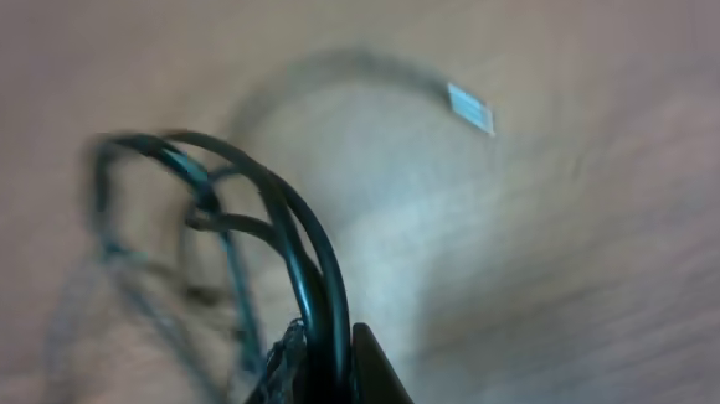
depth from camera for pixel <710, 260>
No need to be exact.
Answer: The depth is 19 centimeters.
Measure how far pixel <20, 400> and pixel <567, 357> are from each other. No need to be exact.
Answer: approx 35 centimeters
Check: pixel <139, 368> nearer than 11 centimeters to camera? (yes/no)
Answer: No.
